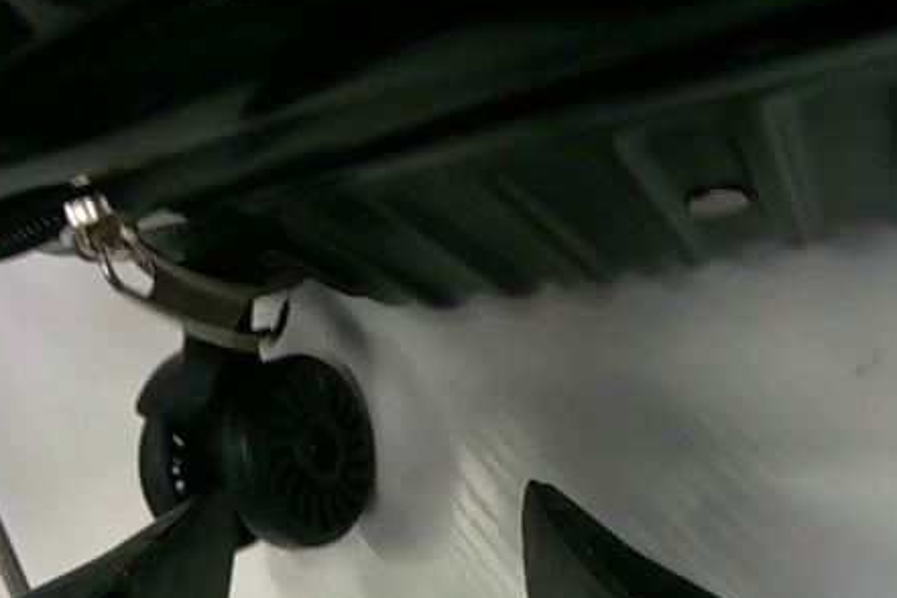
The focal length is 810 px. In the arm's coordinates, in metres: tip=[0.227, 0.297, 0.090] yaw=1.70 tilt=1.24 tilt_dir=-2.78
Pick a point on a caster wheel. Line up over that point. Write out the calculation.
Caster wheel: at (293, 448)
Spot straight below the gripper: (531, 541)
Offset right in the image ≈ -0.043 m
Offset up in the image ≈ 0.022 m
Image right, in the arm's axes = (cos(yaw), sin(yaw)) = (cos(1.70), sin(1.70)) = (-0.129, 0.992)
Image up, in the arm's axes = (-sin(yaw), cos(yaw)) = (-0.992, -0.129)
Move = offset right * image right + offset up * image up = -0.043 * (-0.129, 0.992) + 0.022 * (-0.992, -0.129) = (-0.016, -0.045) m
Goal = tip + move = (0.227, 0.297) + (-0.016, -0.045) = (0.211, 0.252) m
Distance to move = sqrt((-0.016)^2 + (-0.045)^2) = 0.048 m
Lined up to begin with (within 0.02 m)? 0.048 >= 0.02, so no
